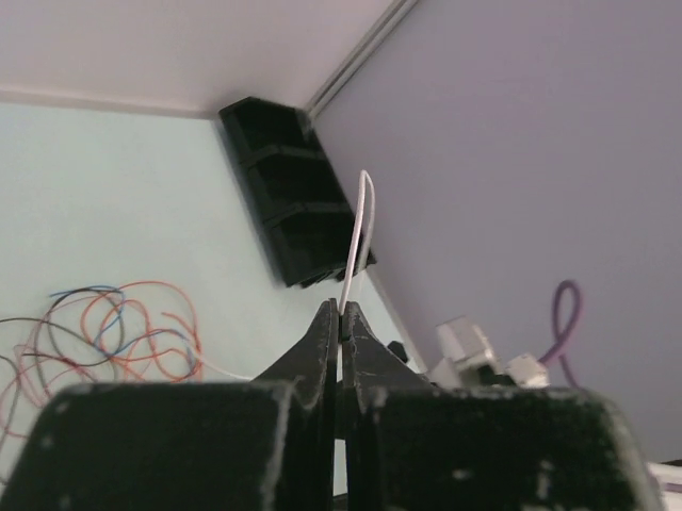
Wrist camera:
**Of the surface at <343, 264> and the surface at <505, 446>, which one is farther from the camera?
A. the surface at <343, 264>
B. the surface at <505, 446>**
A

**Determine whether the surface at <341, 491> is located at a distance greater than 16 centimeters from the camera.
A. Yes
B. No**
B

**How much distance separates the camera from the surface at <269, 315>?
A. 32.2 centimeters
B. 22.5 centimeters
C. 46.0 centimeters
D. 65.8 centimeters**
D

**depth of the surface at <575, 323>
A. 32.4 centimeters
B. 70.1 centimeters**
B

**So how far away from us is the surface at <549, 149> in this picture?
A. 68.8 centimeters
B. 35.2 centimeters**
A

